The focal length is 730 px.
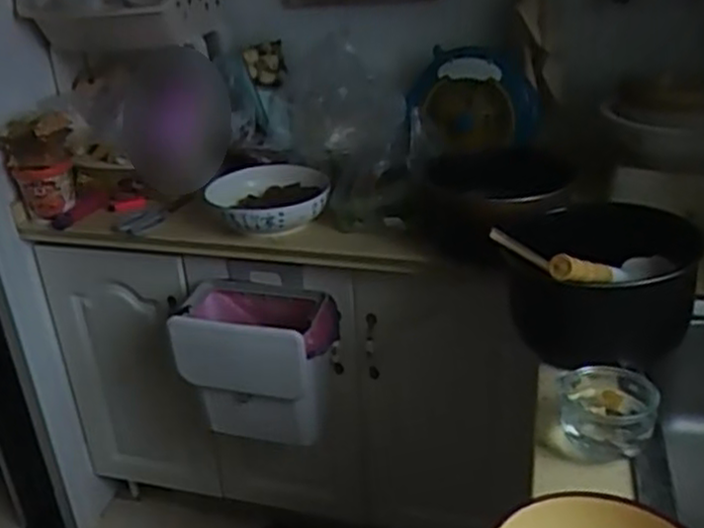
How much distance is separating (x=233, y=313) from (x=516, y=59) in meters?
0.690

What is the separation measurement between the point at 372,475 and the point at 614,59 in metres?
0.921

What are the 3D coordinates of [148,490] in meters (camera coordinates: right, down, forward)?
(-0.492, 0.549, 1.741)

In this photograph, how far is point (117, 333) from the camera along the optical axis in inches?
59.74

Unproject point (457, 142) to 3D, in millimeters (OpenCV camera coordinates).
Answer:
(194, -224, 1366)

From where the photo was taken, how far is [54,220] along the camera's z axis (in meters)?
1.378

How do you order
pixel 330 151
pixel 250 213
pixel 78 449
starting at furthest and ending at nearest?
pixel 78 449 > pixel 330 151 > pixel 250 213

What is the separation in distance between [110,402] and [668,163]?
1210 millimetres

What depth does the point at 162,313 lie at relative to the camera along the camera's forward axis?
145.2cm

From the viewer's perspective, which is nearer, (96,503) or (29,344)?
(29,344)

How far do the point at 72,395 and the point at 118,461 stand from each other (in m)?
0.189

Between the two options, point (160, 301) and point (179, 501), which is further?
point (179, 501)

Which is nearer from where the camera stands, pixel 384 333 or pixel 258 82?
pixel 384 333

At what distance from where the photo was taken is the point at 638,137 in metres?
1.142

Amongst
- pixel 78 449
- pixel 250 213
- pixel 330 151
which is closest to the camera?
pixel 250 213

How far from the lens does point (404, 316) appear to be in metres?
1.287

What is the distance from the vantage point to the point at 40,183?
1.321 meters

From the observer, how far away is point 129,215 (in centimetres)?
142.5

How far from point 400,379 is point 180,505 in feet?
2.260

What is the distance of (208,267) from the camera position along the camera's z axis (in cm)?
136.0

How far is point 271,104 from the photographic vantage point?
1552 millimetres

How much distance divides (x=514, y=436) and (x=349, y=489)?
1.289 ft

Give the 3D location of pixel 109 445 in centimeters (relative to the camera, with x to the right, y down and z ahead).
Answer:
(-55.7, 41.7, 164.7)
